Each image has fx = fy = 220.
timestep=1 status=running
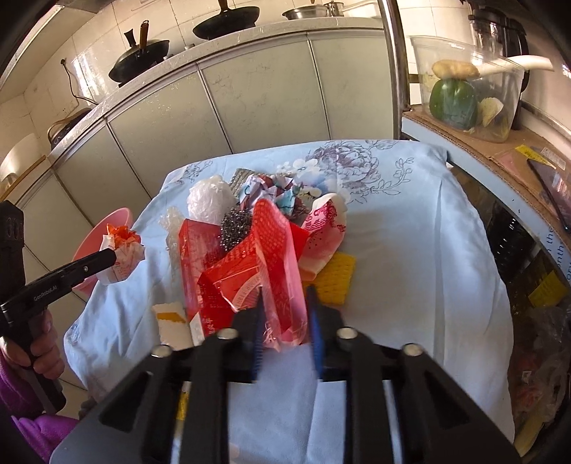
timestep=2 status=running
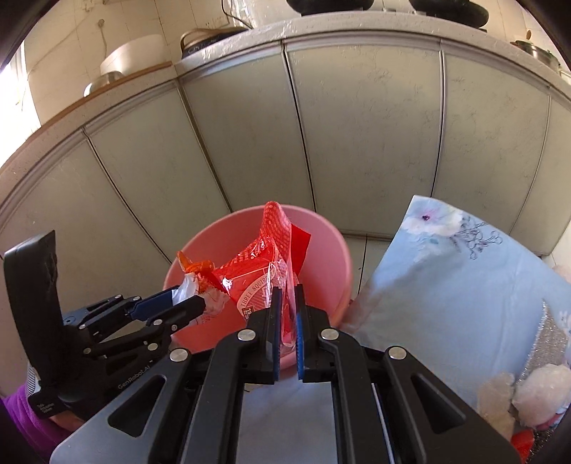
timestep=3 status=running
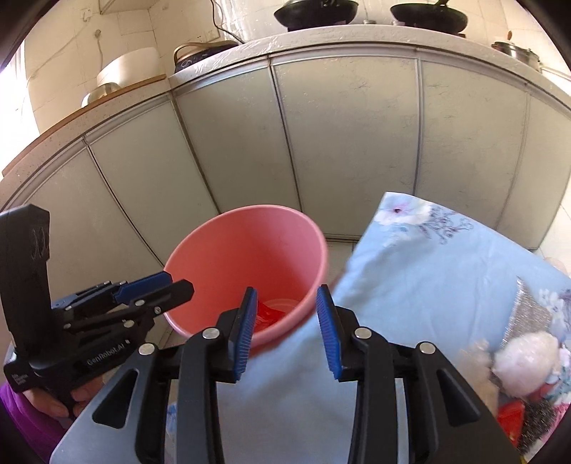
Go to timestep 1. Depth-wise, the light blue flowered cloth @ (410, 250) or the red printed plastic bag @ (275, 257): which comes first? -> the red printed plastic bag
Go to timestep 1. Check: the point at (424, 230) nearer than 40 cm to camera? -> yes
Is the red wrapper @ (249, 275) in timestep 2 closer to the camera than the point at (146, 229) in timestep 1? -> yes
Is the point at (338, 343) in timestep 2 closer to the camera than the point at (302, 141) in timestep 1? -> yes
